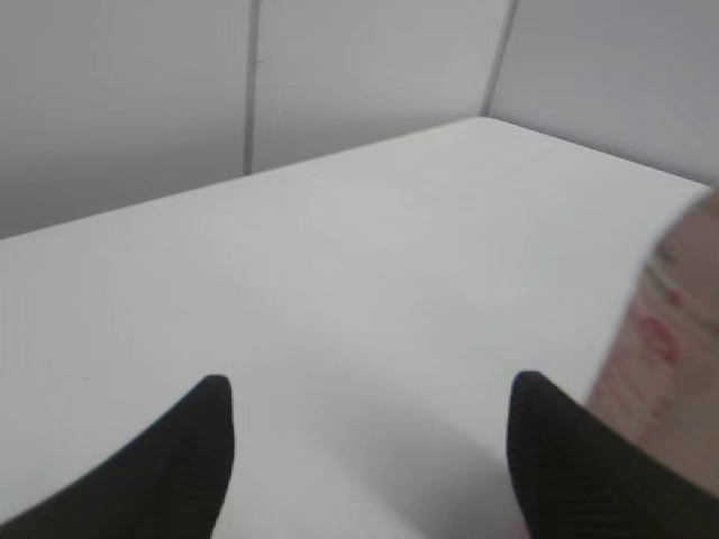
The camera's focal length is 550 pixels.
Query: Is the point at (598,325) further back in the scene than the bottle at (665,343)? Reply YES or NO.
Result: YES.
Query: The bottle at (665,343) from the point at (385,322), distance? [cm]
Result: ~22.0 centimeters.
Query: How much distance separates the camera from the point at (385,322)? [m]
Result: ~0.365 meters.
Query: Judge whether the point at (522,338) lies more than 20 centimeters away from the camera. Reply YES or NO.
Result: YES.
